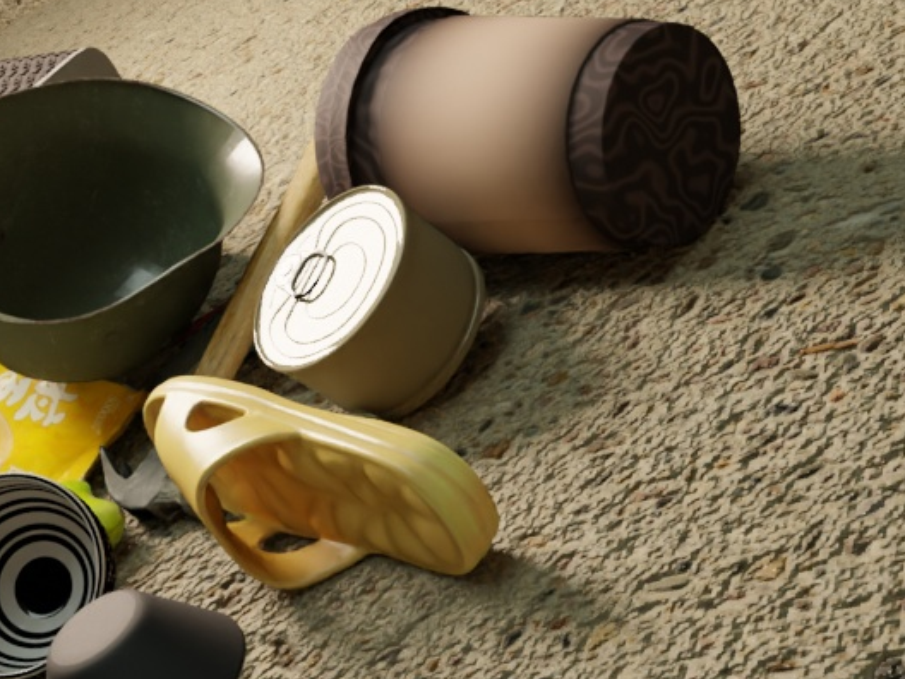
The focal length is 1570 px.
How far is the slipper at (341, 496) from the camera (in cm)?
83.4
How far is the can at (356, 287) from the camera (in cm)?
95.5
